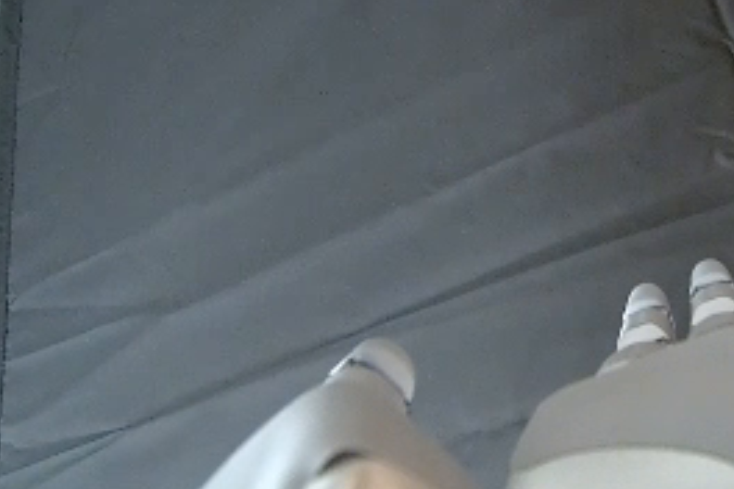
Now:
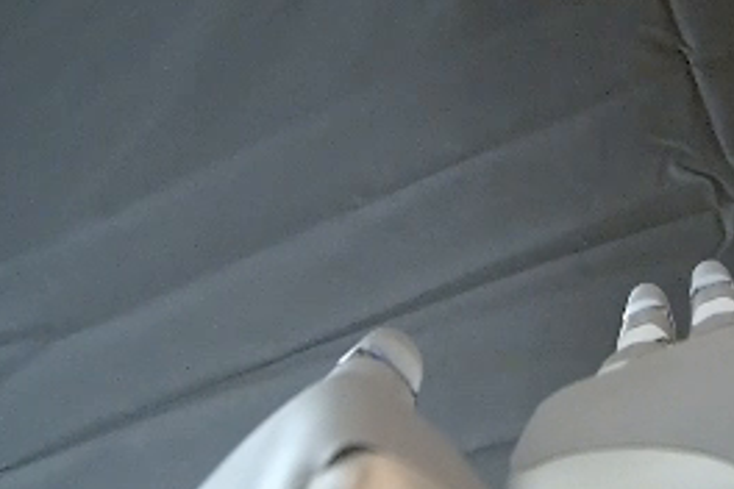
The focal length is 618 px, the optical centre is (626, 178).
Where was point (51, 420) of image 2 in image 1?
[162, 385]
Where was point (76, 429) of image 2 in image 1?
[184, 393]
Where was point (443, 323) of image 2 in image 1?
[503, 301]
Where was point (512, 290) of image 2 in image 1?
[571, 270]
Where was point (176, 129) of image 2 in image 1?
[261, 123]
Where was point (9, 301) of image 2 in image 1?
[121, 279]
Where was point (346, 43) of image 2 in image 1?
[412, 41]
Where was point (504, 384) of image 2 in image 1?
[565, 356]
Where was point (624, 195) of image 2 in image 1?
[674, 182]
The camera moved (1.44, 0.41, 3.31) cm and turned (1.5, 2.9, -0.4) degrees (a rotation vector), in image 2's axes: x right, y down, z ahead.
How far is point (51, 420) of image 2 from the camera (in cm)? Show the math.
Match in image 1: (162, 385)
Lens distortion: small, but non-square pixels can throw off triangulation
Depth ≈ 48.2 cm
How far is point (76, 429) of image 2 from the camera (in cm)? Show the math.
Match in image 1: (184, 393)
Lens distortion: small, but non-square pixels can throw off triangulation
Depth ≈ 47.6 cm
